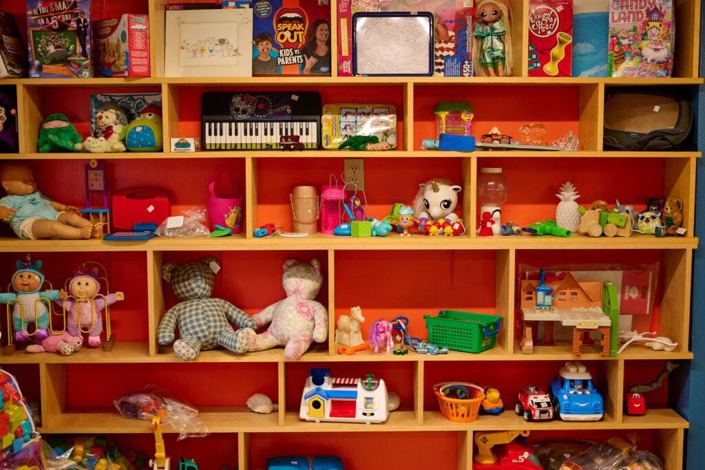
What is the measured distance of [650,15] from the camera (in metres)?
3.20

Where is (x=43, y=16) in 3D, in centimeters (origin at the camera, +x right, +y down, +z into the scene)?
(-146, -104, 311)

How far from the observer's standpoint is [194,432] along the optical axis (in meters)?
3.21

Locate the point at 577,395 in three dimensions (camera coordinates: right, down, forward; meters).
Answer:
(1.11, 0.79, 3.23)

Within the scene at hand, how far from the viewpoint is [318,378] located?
3219 millimetres

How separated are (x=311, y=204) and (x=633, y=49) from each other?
69.0 inches

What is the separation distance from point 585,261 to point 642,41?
1.13 m

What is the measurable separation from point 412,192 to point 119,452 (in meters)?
1.98

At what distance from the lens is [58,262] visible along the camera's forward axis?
11.3 feet

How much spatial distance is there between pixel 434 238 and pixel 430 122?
63 centimetres

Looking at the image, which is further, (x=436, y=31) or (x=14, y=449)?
(x=436, y=31)

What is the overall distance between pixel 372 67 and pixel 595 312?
161 centimetres

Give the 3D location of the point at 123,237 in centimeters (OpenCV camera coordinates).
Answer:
(-108, 1, 309)

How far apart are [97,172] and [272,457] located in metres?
1.73

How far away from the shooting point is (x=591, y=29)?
3.28 meters

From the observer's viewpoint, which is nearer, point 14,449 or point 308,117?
point 14,449

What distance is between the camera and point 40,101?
332 cm

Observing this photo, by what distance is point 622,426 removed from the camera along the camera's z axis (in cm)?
324

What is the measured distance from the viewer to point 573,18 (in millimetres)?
3285

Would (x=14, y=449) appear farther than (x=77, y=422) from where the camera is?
No

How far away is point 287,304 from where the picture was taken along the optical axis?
324cm
